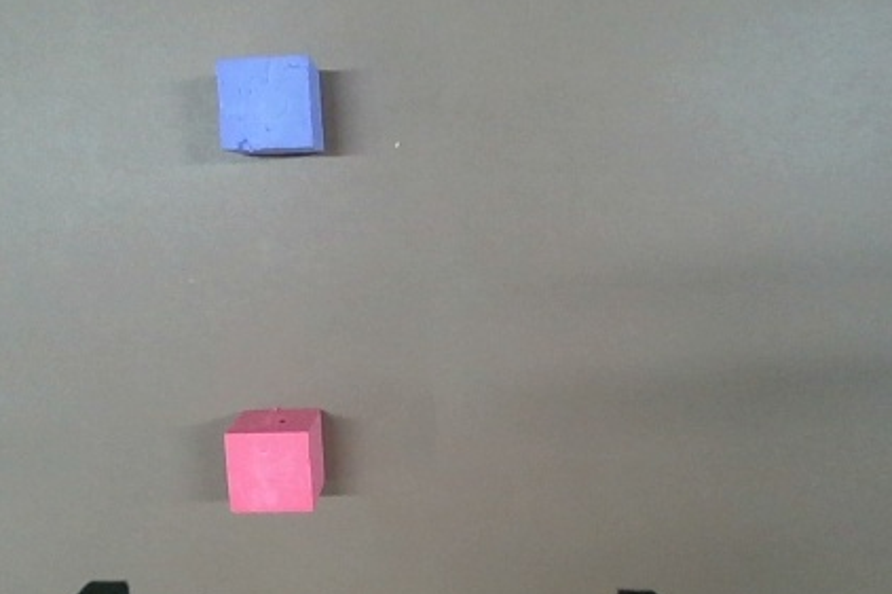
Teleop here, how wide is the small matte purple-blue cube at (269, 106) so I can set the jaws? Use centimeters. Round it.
Looks like 7 centimeters.
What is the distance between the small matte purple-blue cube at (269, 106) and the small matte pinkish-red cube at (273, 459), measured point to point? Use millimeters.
Looks like 240 millimeters.
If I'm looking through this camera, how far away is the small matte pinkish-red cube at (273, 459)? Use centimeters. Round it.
Estimated at 57 centimeters.
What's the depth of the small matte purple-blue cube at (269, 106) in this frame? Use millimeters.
Its depth is about 534 millimeters.
